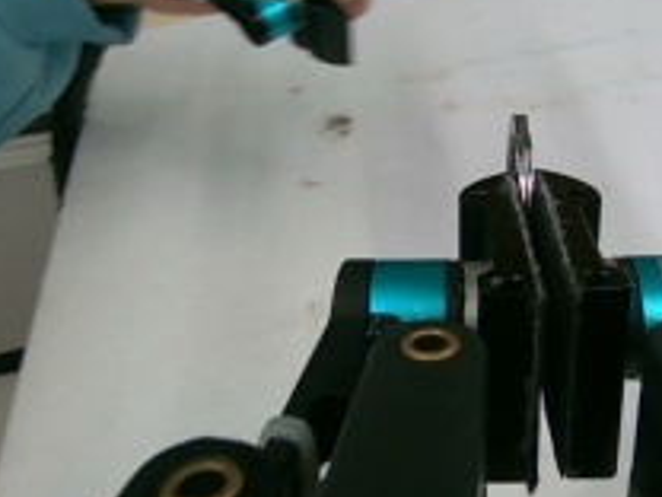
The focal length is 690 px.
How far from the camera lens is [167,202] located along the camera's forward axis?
1.406 feet

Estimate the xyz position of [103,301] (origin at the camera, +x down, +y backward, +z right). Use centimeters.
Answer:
(2.6, -38.4, -11.5)

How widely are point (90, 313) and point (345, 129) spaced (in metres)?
0.182

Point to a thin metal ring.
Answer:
(517, 148)

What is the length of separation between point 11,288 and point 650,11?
1.258 metres

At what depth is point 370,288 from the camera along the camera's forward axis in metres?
0.090

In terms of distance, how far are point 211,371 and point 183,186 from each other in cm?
13.7

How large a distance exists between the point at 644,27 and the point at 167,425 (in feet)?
1.344

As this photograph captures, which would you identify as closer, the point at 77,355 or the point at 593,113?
the point at 77,355

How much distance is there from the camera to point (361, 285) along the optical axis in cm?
9.1

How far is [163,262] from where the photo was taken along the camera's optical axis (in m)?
0.395

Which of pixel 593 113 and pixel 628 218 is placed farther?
pixel 593 113

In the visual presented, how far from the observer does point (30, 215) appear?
5.068 ft

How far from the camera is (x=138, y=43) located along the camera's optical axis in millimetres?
565

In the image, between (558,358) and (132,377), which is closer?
(558,358)

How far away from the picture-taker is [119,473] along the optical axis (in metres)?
0.316

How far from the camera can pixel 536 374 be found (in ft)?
0.265

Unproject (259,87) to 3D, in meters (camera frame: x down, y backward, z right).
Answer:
(-0.113, -0.494, -0.049)
